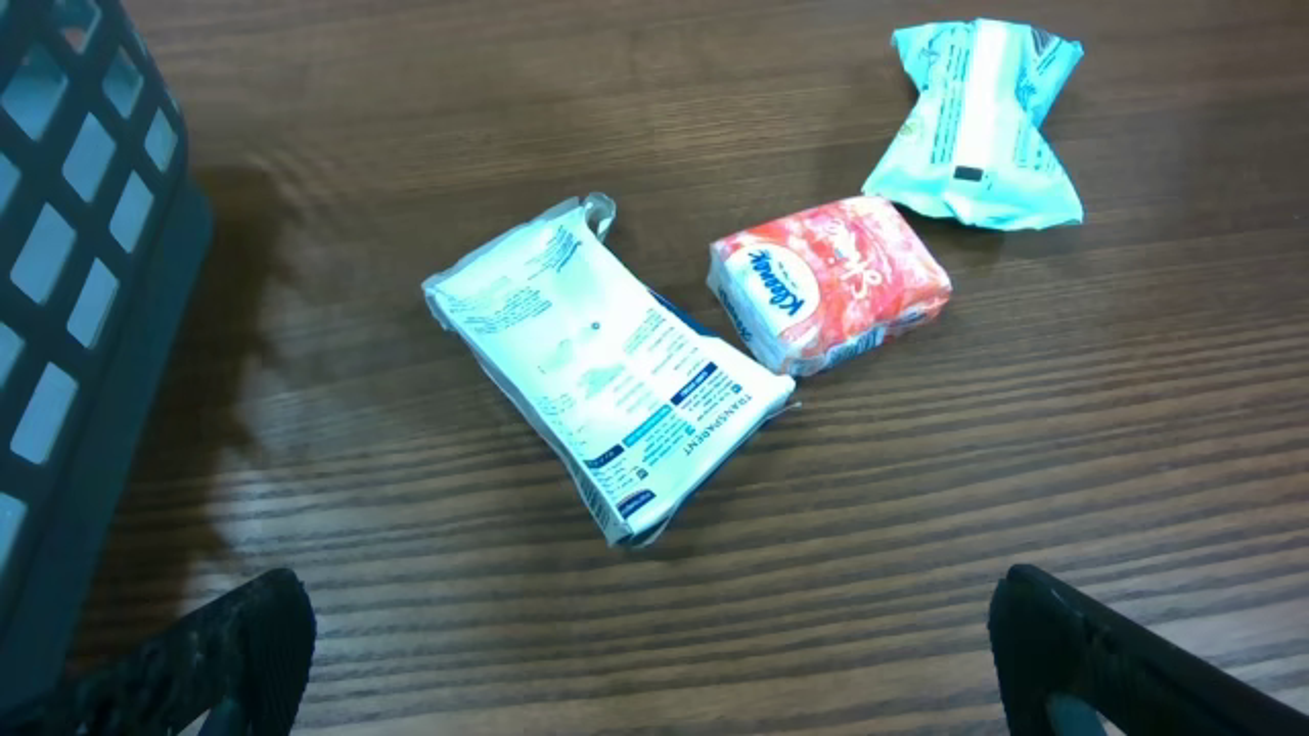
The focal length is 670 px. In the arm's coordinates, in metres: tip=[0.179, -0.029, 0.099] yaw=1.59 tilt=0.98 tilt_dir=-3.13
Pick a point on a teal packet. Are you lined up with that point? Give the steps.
Teal packet: at (970, 170)
Where the gripper would land if it went straight down: (647, 679)
Error right in the image ≈ 0.129 m
Error up in the image ≈ 0.187 m
Image right, in the arm's axes = (cos(yaw), sin(yaw)) = (cos(1.59), sin(1.59)) = (-0.019, 1.000)
Image up, in the arm's axes = (-sin(yaw), cos(yaw)) = (-1.000, -0.019)
Move = error right × image right + error up × image up = 0.129 × (-0.019, 1.000) + 0.187 × (-1.000, -0.019) = (-0.189, 0.125) m
Goal = tip + move = (0.179, -0.029) + (-0.189, 0.125) = (-0.010, 0.096) m
Distance to move = √((-0.189)² + 0.125²) = 0.227 m
Lined up (within 0.02 m)? 0.227 ≥ 0.02, so no
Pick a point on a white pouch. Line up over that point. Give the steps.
White pouch: at (643, 397)
Where the gripper would land if it went straight down: (647, 679)
Error right in the image ≈ -0.002 m
Error up in the image ≈ 0.080 m
Image right, in the arm's axes = (cos(yaw), sin(yaw)) = (cos(1.59), sin(1.59)) = (-0.019, 1.000)
Image up, in the arm's axes = (-sin(yaw), cos(yaw)) = (-1.000, -0.019)
Move = error right × image right + error up × image up = -0.002 × (-0.019, 1.000) + 0.080 × (-1.000, -0.019) = (-0.080, -0.004) m
Goal = tip + move = (0.179, -0.029) + (-0.080, -0.004) = (0.099, -0.033) m
Distance to move = √((-0.080)² + (-0.004)²) = 0.080 m
Lined up before moving (within 0.02 m)? 0.080 ≥ 0.02, so no
